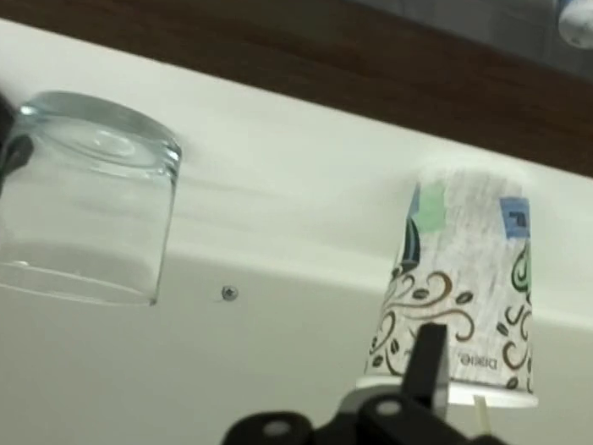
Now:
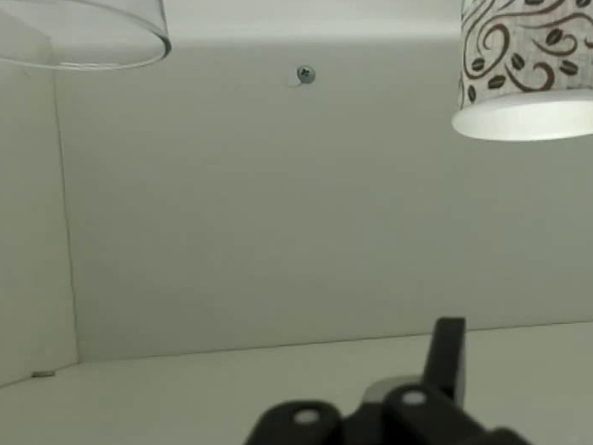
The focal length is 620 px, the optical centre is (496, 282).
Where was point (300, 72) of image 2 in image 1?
[225, 291]
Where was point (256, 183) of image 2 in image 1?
[146, 382]
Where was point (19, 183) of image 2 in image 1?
out of view
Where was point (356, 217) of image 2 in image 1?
hidden
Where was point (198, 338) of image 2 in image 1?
out of view
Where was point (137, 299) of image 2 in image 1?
out of view
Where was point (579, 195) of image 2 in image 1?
hidden
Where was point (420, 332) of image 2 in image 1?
out of view
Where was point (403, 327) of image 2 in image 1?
out of view
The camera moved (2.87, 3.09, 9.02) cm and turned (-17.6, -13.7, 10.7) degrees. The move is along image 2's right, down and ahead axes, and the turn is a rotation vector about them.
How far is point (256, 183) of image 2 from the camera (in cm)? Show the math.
Same point in image 1: (146, 382)
Lens distortion: small
Corrected for the turn = (146, 382) rotated by (17.6, 13.7, -10.7) degrees = (329, 234)
Parallax in x = 329 − 256 = 73 px
Pixels from centre = 329 − 496 = -167 px
Depth = (focal length × move right − pixels from centre × move ahead) ÷ parallax = (620 × 2.87 − (-167) × 9.02) ÷ 73 = (1779.4 − (-1506.34)) ÷ 73 = 3285.74 ÷ 73 = 45.0 cm
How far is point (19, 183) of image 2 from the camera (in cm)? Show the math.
Same point in image 1: out of view, so can't triangulate
Depth by eye ≈ 38.9 cm
